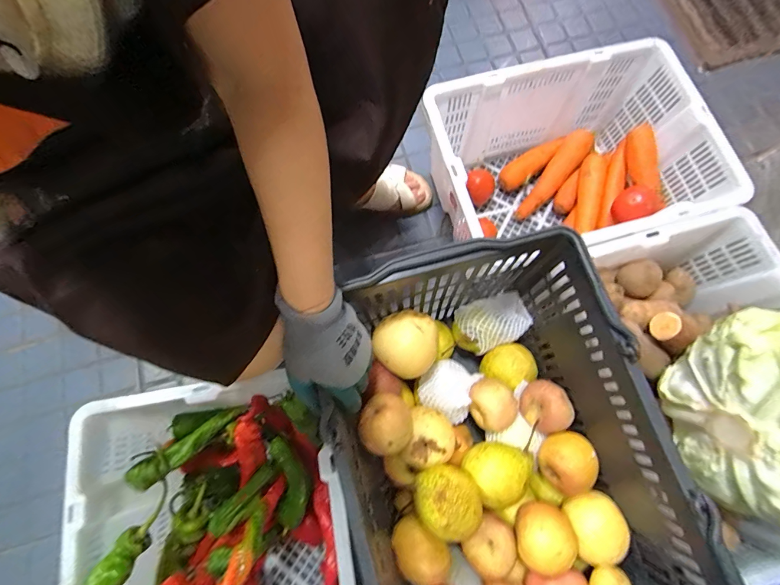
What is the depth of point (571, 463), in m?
0.420
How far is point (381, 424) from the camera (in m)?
0.395
